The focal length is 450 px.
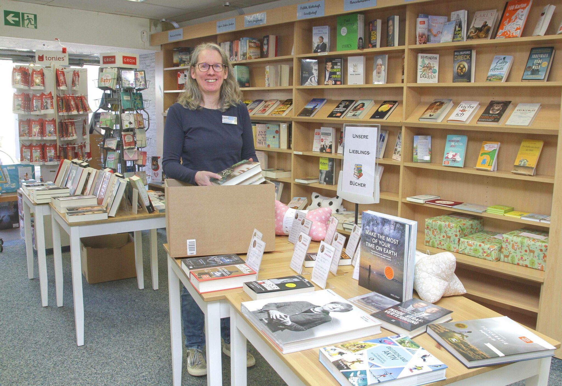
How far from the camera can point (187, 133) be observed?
2.25 meters

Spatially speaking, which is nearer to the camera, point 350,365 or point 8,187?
point 350,365

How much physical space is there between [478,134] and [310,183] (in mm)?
1678

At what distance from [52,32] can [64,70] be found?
1.09m

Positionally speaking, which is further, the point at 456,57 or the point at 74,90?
the point at 74,90

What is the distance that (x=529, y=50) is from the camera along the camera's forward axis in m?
3.07

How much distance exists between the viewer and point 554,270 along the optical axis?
8.97 feet

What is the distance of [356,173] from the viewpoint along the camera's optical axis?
2104 millimetres

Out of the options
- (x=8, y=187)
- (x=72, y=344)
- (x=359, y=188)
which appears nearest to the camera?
(x=359, y=188)

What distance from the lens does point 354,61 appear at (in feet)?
13.3

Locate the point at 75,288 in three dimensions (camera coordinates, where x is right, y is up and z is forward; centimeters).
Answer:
(-126, -58, 274)

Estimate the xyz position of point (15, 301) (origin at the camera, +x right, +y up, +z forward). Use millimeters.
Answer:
(-2088, -850, 3514)

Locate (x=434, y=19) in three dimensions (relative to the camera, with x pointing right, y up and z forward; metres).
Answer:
(1.19, 1.35, 3.47)

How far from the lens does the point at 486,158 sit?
10.6 ft

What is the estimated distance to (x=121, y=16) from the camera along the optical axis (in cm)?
647

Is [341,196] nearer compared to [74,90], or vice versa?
[341,196]

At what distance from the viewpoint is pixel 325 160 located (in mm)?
4414

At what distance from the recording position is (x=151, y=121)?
7.86 metres

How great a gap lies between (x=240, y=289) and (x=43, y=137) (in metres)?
4.52

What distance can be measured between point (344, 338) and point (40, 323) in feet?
9.01

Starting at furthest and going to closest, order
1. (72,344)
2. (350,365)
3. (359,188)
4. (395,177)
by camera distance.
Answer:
(395,177) → (72,344) → (359,188) → (350,365)

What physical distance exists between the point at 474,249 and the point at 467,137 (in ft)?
2.90

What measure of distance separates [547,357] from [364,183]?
3.43ft
